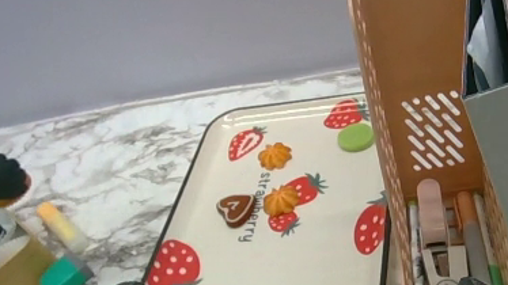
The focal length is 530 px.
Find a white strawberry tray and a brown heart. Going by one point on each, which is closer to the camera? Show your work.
White strawberry tray: at (300, 273), depth ≈ 54.1 cm
Brown heart: at (237, 208), depth ≈ 62.1 cm
Comparison: 54.1 < 62.1
Closer: white strawberry tray
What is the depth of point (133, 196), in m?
0.704
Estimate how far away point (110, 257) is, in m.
0.639
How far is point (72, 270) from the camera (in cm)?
60.6
